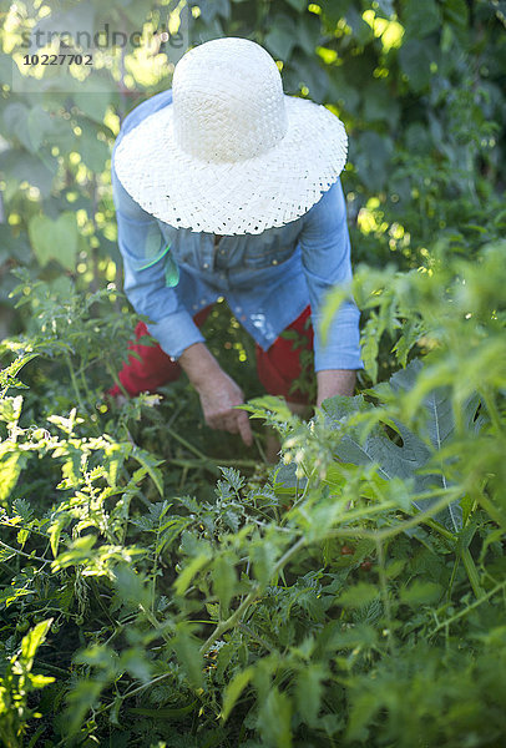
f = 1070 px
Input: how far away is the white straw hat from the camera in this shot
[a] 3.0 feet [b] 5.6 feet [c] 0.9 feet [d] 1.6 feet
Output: [b] 5.6 feet
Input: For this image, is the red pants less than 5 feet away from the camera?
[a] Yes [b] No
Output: [b] No
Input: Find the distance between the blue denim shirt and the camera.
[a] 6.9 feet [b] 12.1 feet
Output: [a] 6.9 feet
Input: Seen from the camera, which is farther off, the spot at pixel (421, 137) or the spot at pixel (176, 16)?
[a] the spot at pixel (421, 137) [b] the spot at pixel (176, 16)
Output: [a] the spot at pixel (421, 137)
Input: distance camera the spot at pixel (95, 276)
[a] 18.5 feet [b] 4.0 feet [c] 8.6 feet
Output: [c] 8.6 feet
